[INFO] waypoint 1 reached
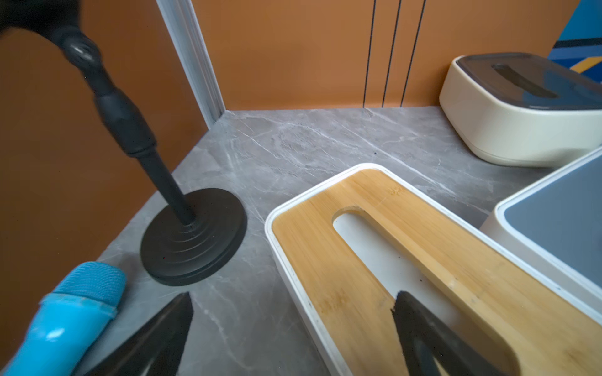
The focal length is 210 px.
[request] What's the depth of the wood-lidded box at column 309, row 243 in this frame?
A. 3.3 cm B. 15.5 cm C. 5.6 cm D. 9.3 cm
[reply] B
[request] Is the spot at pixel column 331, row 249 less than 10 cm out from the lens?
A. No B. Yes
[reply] A
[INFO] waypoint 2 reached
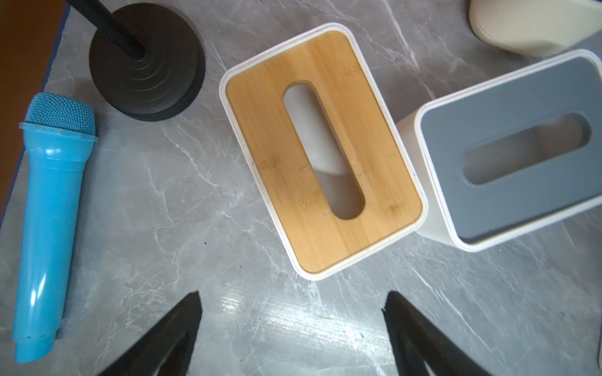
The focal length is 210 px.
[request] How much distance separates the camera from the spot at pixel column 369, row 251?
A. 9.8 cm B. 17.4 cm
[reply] B
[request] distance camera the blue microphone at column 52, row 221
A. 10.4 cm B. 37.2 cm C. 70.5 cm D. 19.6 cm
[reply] D
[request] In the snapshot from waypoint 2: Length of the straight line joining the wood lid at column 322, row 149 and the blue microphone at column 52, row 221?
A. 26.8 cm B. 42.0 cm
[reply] A
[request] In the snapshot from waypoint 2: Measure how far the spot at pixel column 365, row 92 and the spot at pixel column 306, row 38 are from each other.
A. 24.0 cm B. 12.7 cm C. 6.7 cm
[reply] C
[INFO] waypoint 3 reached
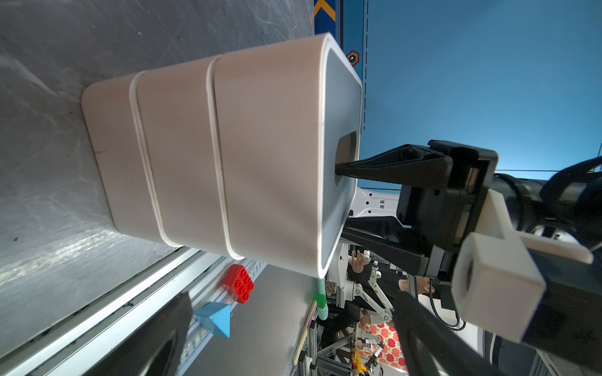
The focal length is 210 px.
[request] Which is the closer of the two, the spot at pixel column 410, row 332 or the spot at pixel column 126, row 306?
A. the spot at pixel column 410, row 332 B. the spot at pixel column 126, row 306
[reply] A
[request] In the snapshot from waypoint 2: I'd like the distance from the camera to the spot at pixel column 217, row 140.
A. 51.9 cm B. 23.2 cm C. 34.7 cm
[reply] B
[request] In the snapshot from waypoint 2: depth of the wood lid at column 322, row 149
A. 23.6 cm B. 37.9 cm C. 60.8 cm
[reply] A
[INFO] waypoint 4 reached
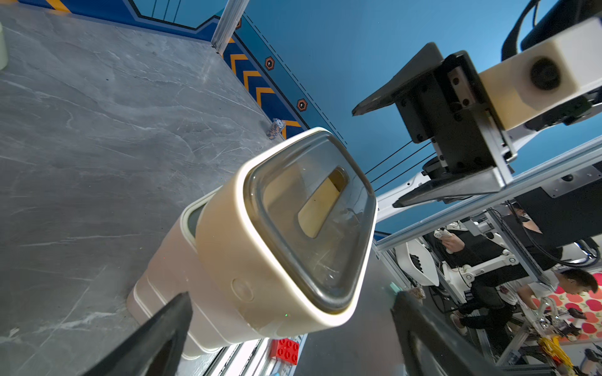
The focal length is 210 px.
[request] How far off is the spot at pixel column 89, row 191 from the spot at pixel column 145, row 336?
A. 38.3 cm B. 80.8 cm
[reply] A
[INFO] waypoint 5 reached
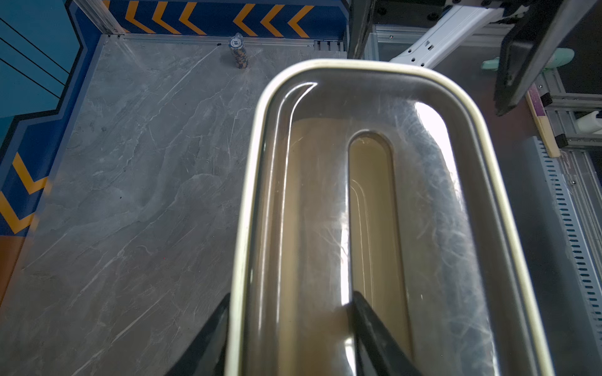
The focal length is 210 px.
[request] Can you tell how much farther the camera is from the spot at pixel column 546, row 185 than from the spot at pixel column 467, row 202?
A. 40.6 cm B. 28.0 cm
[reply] A
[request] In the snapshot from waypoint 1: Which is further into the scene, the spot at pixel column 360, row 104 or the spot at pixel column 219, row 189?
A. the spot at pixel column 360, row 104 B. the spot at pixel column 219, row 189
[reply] A
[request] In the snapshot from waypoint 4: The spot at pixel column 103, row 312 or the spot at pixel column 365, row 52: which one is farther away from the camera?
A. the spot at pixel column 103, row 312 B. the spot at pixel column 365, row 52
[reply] B
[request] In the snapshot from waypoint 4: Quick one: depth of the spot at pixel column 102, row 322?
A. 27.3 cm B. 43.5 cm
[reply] A
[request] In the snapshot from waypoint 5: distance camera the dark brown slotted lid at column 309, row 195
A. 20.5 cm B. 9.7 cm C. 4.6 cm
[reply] B
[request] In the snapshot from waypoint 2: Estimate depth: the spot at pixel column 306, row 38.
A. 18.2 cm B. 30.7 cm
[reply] A
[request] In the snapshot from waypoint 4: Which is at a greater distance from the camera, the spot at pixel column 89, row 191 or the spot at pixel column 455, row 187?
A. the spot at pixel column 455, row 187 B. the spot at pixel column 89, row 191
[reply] B
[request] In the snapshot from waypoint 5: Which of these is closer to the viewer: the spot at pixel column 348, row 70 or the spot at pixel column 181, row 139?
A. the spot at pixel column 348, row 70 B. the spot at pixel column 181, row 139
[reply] A
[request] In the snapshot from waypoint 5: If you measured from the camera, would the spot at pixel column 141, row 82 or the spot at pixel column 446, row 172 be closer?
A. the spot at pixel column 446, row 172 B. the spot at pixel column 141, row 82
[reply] A
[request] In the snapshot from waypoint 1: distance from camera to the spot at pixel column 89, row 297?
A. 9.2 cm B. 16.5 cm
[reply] B
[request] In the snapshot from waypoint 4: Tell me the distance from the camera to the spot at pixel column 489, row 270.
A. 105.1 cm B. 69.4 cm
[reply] A
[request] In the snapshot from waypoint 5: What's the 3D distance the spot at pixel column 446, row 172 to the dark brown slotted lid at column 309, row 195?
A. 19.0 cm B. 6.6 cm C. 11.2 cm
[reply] B
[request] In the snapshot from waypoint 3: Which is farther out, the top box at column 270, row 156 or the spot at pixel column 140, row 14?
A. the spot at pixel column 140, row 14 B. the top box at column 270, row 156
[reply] A
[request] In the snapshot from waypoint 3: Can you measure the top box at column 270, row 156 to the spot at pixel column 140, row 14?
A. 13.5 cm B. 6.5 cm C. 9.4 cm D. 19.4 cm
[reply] D
